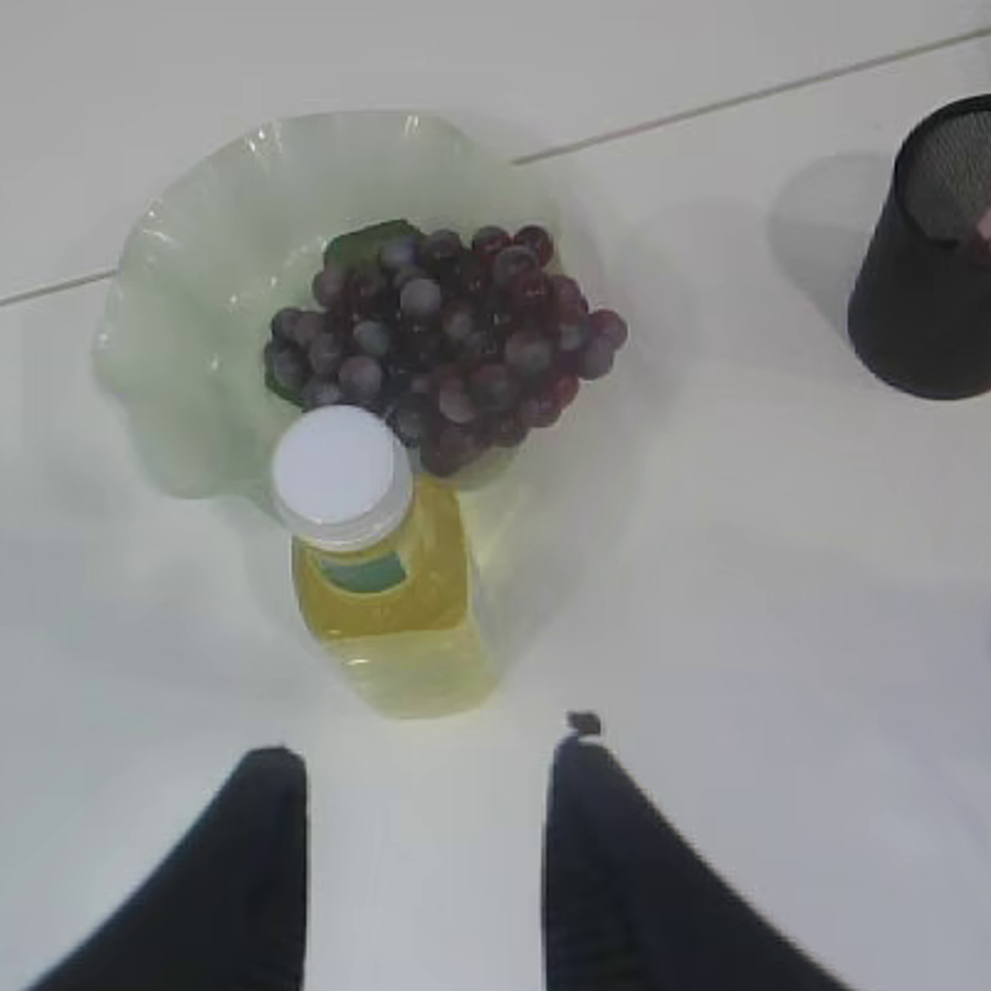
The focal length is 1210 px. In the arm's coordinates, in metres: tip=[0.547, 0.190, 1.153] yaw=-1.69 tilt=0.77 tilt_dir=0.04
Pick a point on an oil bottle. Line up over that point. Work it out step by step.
Oil bottle: at (379, 577)
Where the gripper would land: (553, 982)
Gap right in the picture ≈ -0.046 m
Gap up in the picture ≈ 0.115 m
Picture right, in the arm's axes = (cos(yaw), sin(yaw)) = (cos(-1.69), sin(-1.69)) = (-0.119, -0.993)
Picture up, in the arm's axes = (-sin(yaw), cos(yaw)) = (0.993, -0.119)
Move = gap right * picture right + gap up * picture up = -0.046 * (-0.119, -0.993) + 0.115 * (0.993, -0.119) = (0.120, 0.032) m
Target = tip + move = (0.547, 0.190) + (0.120, 0.032) = (0.667, 0.222) m
Length of the move = sqrt(0.120^2 + 0.032^2) = 0.124 m
Lined up before moving (within 0.02 m)? 0.124 >= 0.02, so no
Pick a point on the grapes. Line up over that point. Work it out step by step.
Grapes: at (436, 344)
Where the gripper would land: (553, 982)
Gap right in the picture ≈ -0.039 m
Gap up in the picture ≈ 0.250 m
Picture right, in the arm's axes = (cos(yaw), sin(yaw)) = (cos(-1.69), sin(-1.69)) = (-0.119, -0.993)
Picture up, in the arm's axes = (-sin(yaw), cos(yaw)) = (0.993, -0.119)
Move = gap right * picture right + gap up * picture up = -0.039 * (-0.119, -0.993) + 0.250 * (0.993, -0.119) = (0.253, 0.009) m
Target = tip + move = (0.547, 0.190) + (0.253, 0.009) = (0.800, 0.199) m
Length of the move = sqrt(0.253^2 + 0.009^2) = 0.253 m
Lined up before moving (within 0.02 m)? 0.253 >= 0.02, so no
